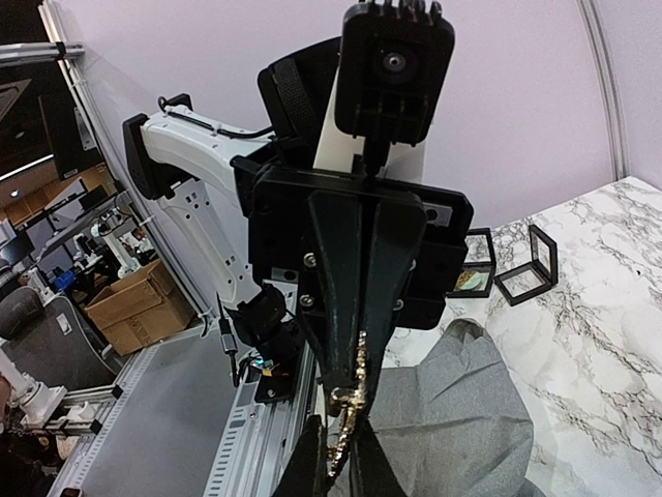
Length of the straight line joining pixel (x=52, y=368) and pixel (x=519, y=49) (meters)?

1.924 meters

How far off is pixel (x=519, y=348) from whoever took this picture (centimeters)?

38.4 centimeters

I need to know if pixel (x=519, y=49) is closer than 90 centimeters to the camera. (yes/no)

yes

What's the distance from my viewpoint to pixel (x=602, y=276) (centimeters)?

40.2 centimeters

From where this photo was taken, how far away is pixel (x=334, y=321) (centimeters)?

10.3 centimeters

